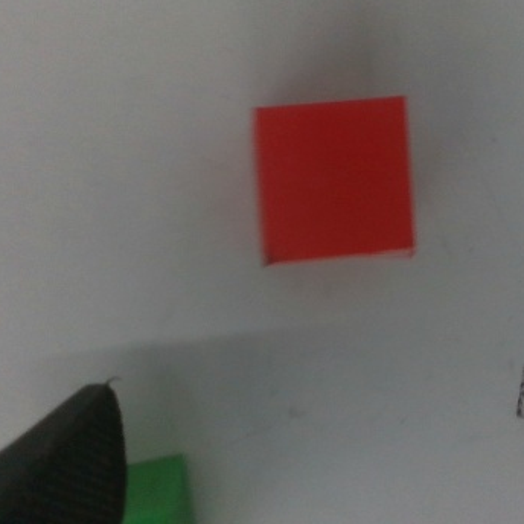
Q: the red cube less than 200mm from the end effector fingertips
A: Yes.
